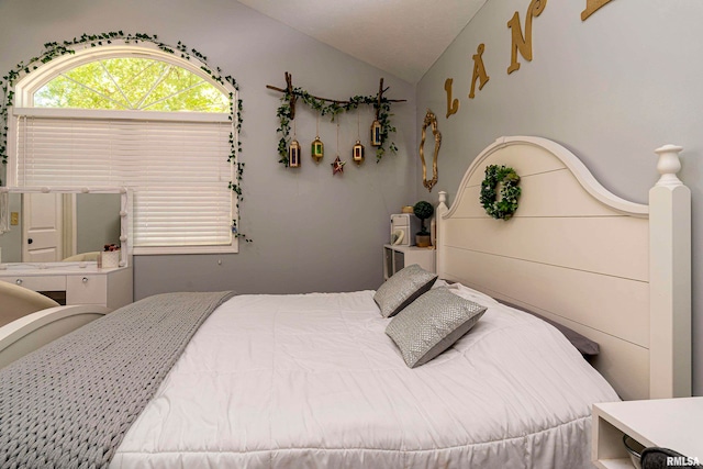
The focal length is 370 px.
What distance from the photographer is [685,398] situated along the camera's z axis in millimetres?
911

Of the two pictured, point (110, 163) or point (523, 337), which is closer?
point (523, 337)

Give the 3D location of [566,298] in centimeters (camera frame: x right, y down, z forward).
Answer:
(80, 24, 140)

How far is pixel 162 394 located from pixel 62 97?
324 centimetres

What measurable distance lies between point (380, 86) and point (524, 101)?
167 centimetres

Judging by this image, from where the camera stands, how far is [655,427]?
75 cm

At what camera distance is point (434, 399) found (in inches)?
41.3

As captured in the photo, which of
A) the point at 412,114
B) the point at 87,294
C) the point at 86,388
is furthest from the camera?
the point at 412,114

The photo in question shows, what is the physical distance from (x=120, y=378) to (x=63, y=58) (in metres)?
3.20

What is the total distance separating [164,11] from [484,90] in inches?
107

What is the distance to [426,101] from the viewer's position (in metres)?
3.11

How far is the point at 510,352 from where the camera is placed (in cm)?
123

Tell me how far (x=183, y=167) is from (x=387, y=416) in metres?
2.90

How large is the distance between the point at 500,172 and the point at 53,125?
346 centimetres

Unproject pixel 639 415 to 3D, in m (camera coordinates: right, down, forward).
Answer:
(0.61, 0.39, 0.80)

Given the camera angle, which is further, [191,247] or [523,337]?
[191,247]

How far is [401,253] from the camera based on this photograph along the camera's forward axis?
2805mm

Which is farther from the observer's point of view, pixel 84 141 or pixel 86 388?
pixel 84 141

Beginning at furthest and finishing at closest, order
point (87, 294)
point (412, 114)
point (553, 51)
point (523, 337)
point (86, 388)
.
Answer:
point (412, 114) > point (87, 294) > point (553, 51) > point (523, 337) > point (86, 388)

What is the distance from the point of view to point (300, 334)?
5.28ft

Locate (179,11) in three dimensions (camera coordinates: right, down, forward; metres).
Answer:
(-1.44, -1.86, 3.13)

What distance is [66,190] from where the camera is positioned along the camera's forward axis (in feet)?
9.72

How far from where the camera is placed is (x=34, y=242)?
9.64 feet
